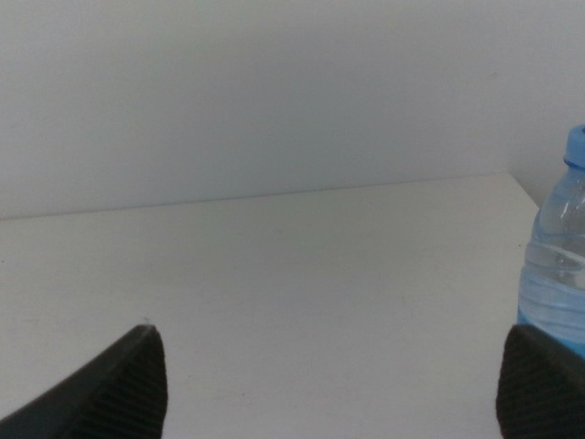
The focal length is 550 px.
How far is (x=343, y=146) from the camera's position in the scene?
0.62 m

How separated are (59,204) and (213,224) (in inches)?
7.98

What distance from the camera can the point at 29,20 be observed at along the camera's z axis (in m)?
0.56

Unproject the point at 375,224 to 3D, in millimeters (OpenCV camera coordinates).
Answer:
(85, 6, 561)

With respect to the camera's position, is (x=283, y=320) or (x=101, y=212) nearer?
(x=283, y=320)

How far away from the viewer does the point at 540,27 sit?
566 mm

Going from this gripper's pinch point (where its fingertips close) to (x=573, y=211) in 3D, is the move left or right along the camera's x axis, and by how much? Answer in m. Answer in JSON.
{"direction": "right", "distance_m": 0.125}

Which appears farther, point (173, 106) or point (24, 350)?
point (173, 106)

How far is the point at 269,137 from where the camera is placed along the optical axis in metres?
0.62

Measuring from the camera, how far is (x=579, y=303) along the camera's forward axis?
0.884ft

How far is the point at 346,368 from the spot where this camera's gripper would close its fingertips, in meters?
0.26

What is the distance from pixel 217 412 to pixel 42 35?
433mm

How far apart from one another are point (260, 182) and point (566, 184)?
0.42 meters

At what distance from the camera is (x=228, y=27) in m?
0.56

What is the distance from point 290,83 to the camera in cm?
59.1

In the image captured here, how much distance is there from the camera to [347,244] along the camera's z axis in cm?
52.9

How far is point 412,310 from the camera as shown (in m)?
0.42

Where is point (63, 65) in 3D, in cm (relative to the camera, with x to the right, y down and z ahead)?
(-23.9, -16.1, 58.1)

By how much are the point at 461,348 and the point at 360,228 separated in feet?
0.65

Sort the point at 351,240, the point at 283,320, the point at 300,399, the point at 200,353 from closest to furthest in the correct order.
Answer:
1. the point at 300,399
2. the point at 200,353
3. the point at 283,320
4. the point at 351,240

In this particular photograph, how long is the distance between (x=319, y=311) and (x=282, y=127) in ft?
0.83

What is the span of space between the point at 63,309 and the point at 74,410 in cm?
42.7

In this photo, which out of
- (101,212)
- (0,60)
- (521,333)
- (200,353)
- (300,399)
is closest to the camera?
(521,333)

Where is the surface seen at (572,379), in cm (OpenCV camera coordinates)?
(4.6, 2.6, 9.0)

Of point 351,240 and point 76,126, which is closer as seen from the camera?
point 351,240

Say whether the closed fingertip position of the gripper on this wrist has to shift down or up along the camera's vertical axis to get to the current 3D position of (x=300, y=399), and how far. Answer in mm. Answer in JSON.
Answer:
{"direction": "down", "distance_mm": 82}

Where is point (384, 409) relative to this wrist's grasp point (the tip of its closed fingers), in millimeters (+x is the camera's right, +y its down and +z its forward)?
(48, 83, 218)
